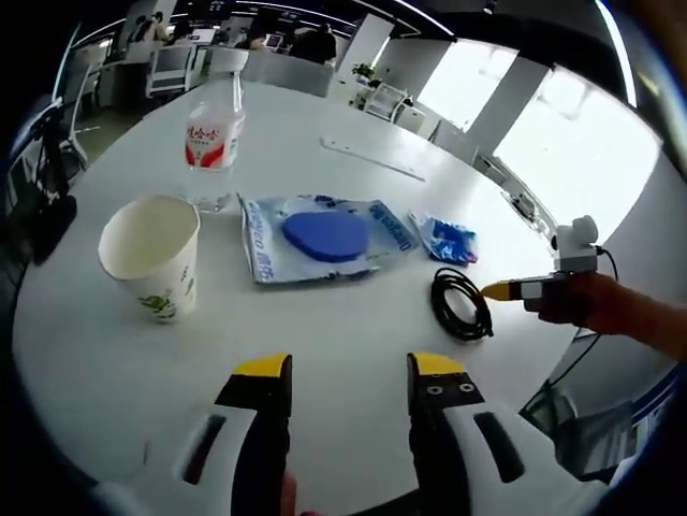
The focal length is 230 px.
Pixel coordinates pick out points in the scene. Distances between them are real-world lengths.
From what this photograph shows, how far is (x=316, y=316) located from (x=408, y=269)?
0.488 feet

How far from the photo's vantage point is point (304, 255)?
23.1 cm

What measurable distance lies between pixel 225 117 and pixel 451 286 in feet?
1.103

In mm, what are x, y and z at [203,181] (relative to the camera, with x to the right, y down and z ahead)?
(-144, -74, 180)

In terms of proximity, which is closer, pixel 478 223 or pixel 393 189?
pixel 393 189

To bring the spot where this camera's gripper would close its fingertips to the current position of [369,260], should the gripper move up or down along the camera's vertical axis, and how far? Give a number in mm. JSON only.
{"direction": "up", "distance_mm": 46}

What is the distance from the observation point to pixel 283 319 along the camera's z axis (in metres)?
0.182

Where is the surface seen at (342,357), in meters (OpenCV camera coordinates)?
(-0.007, 0.086, 0.181)

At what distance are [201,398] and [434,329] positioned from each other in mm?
244

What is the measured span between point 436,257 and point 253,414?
0.330m

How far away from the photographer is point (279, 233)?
23.0 centimetres

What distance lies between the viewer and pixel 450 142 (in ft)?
4.465

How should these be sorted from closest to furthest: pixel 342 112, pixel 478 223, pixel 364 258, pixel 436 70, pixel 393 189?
pixel 364 258 → pixel 393 189 → pixel 478 223 → pixel 342 112 → pixel 436 70

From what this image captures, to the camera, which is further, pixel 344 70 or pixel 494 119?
pixel 344 70

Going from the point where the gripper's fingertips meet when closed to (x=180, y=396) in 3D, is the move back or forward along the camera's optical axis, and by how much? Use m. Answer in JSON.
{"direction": "back", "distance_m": 0.021}

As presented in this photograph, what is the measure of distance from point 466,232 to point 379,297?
256 millimetres

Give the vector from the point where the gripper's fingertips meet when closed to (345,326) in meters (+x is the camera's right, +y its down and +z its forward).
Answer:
(-0.003, 0.014, 0.078)

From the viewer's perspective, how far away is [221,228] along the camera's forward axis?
0.690 feet

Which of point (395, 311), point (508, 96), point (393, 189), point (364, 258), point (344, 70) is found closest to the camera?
point (395, 311)

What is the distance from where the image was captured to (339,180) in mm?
371

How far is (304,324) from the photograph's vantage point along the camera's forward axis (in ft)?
0.613

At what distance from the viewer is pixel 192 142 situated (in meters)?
0.146

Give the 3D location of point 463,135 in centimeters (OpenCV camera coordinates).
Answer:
(83.0, -88.7, 135.3)

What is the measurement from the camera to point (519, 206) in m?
1.238

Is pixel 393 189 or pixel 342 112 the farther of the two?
pixel 342 112

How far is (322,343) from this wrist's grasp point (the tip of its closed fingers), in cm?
6.6

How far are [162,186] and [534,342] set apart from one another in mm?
677
